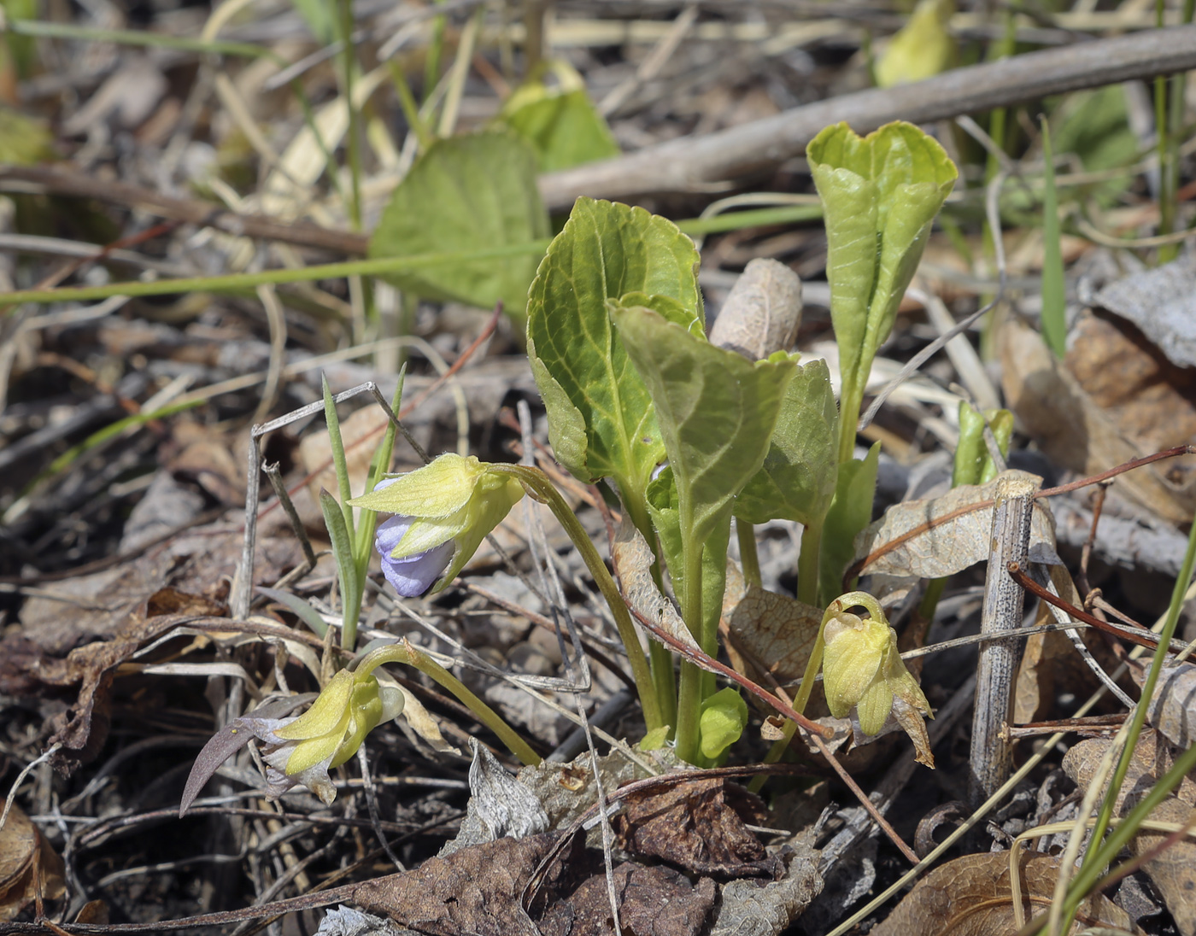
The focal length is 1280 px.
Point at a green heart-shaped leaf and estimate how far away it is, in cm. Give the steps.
Location: (595, 347)
Endpoints: (589, 481), (613, 203)
Size in pixels = √((613 - 589)² + (481 - 203)²) = 279 px
Physical size ≈ 3.3 cm
Depth = focal length · physical size / size in pixels = 1280 · 3.3 / 279 = 15.1 cm
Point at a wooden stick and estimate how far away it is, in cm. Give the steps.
Location: (999, 652)
Endpoints: (975, 807), (1016, 475)
Size in pixels = √((1016 - 975)² + (807 - 475)²) = 335 px
Physical size ≈ 4.0 cm
Depth = focal length · physical size / size in pixels = 1280 · 4.0 / 335 = 15.3 cm
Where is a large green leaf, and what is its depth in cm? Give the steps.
Location: (873, 232)
Endpoints: (842, 454), (888, 125)
Size in pixels = √((888 - 842)² + (454 - 125)²) = 332 px
Physical size ≈ 4.1 cm
Depth = focal length · physical size / size in pixels = 1280 · 4.1 / 332 = 15.8 cm
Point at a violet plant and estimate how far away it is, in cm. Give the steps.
Location: (660, 464)
Endpoints: (194, 792), (953, 177)
Size in pixels = √((953 - 194)² + (792 - 177)²) = 977 px
Physical size ≈ 11.4 cm
Depth = focal length · physical size / size in pixels = 1280 · 11.4 / 977 = 14.9 cm
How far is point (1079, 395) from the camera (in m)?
0.209
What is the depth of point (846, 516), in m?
0.168
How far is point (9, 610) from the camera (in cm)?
22.0
